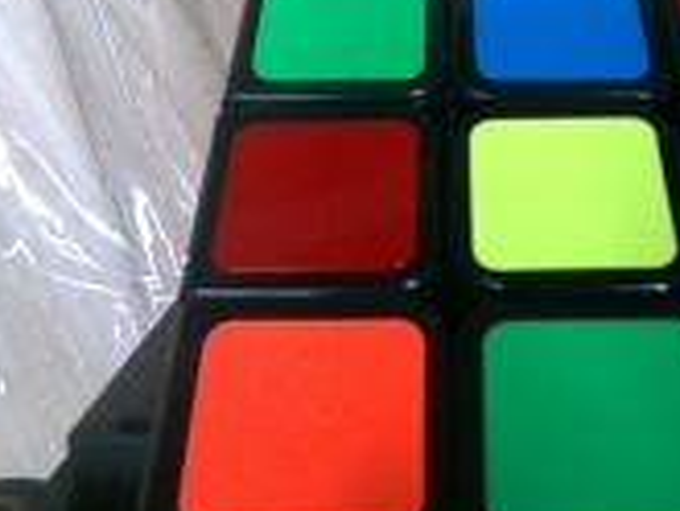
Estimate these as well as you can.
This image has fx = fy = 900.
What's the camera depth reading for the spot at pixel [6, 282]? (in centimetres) About 25.1cm.
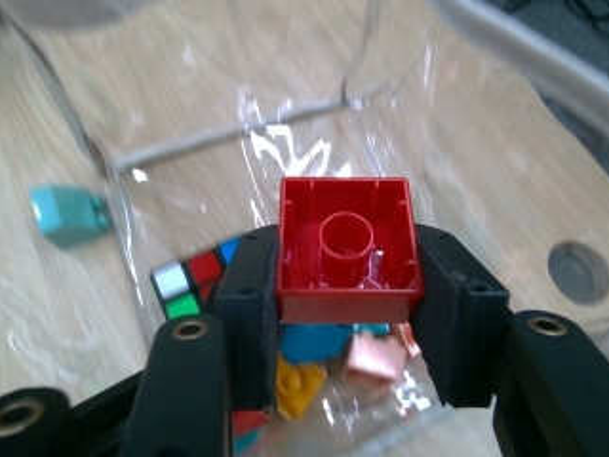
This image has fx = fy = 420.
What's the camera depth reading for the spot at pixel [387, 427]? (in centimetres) About 24.9cm.
